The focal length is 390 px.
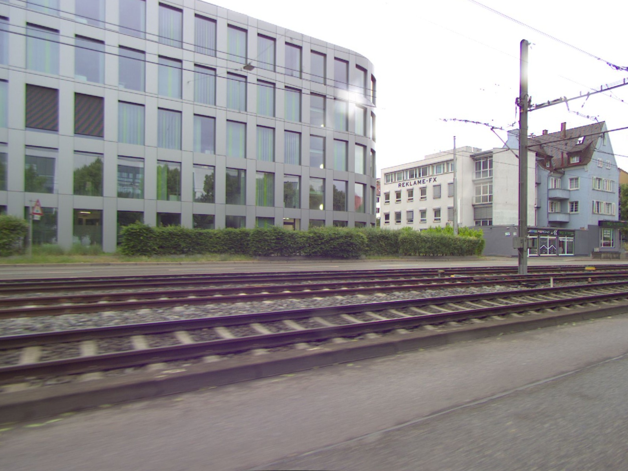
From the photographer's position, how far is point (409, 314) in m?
7.74

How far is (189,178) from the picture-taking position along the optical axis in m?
27.5

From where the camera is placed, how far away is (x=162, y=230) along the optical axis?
69.1 ft

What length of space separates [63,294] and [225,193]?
87.5 ft

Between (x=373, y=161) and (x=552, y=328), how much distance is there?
112 ft

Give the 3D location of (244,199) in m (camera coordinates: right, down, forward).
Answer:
(-5.47, -2.71, 30.01)

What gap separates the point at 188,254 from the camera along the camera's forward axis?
851 inches

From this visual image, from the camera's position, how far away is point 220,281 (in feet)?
39.4

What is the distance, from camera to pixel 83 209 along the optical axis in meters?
23.9

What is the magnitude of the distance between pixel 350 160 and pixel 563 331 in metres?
30.2

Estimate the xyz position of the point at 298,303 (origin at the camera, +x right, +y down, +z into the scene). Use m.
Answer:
(-0.35, 1.39, 8.26)

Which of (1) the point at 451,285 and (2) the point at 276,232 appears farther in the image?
(2) the point at 276,232

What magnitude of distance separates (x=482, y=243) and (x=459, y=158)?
37.8 ft

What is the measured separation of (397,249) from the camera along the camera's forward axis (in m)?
30.7

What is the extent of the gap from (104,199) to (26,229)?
21.3 feet

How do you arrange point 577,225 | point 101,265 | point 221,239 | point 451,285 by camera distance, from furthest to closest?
point 577,225, point 221,239, point 101,265, point 451,285

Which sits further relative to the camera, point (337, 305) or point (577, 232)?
point (577, 232)

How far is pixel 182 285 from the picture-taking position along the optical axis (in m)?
10.5

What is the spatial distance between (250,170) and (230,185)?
167 inches

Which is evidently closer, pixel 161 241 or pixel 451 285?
pixel 451 285

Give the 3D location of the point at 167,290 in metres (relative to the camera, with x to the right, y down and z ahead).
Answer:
(-3.56, 1.28, 9.16)

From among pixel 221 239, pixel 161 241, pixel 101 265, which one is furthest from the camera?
pixel 221 239

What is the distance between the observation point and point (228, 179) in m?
33.9
